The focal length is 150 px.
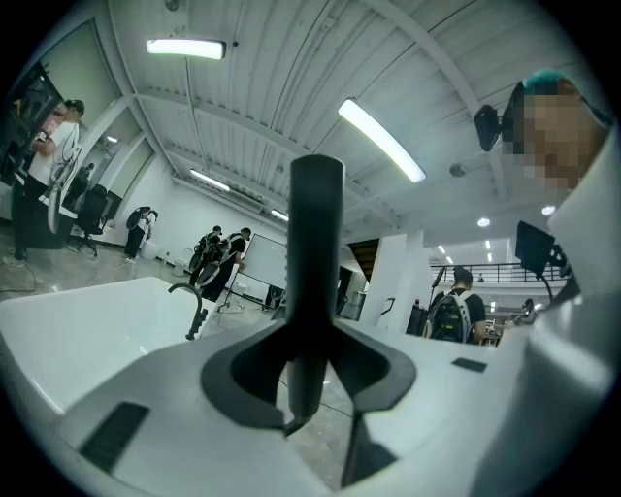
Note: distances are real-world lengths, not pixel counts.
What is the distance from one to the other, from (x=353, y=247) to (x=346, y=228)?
0.78 metres

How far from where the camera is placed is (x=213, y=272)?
1.95 meters

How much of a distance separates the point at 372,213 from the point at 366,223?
1.678 feet

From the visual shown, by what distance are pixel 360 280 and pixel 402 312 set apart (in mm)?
3484

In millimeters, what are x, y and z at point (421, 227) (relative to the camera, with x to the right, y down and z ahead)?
(2122, -374, 2313)

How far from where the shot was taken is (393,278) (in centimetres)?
272.9

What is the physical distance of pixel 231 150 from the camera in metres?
2.29

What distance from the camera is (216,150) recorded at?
2.36 metres

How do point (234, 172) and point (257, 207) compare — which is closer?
point (234, 172)

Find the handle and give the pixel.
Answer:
[315, 253]

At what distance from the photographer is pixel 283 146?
1.72 metres

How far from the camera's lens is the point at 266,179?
2.90 meters

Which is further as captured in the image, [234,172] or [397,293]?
[234,172]

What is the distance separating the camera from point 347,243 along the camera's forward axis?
160.20 inches

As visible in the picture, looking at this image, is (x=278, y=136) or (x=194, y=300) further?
(x=278, y=136)

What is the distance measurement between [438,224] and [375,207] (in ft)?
4.31

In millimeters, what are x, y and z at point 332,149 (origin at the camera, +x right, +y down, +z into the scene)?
(329, -1319, 1741)

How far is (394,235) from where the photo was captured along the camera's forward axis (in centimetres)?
262.8
